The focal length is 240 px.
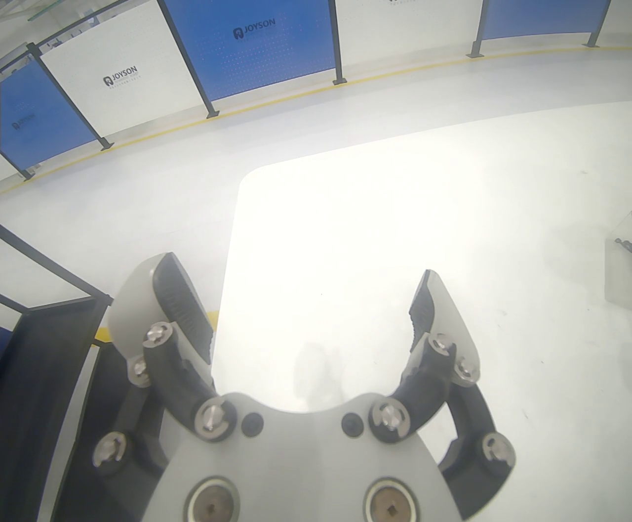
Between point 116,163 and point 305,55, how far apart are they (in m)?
2.417

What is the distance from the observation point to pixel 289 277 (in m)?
0.310

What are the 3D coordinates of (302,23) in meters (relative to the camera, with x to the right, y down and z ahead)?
(-0.037, -2.299, 2.166)

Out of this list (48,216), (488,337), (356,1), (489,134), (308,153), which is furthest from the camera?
(48,216)

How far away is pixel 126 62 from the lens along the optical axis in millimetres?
2327

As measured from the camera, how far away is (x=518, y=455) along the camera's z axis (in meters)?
0.164

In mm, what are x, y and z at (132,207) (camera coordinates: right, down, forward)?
(-1509, -466, 1991)

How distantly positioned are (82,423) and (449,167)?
4.943ft

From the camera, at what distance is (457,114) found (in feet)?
5.905

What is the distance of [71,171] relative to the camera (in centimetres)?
283.4

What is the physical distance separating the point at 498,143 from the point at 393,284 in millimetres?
333

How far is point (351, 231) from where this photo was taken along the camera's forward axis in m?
0.334

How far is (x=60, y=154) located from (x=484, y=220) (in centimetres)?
488.6

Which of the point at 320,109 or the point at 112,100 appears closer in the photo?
the point at 320,109

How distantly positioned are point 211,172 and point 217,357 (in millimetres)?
2106

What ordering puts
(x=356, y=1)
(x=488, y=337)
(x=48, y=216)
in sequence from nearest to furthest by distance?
(x=488, y=337)
(x=356, y=1)
(x=48, y=216)

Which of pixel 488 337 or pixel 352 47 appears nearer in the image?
pixel 488 337

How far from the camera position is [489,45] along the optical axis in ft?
7.657

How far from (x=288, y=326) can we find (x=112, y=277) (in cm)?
183.3

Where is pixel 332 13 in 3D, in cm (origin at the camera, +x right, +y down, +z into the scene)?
(24.1, -236.3, 210.7)

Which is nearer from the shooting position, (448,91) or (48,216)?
(448,91)

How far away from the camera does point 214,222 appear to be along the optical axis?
5.403 feet

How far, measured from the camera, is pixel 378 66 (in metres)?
2.498
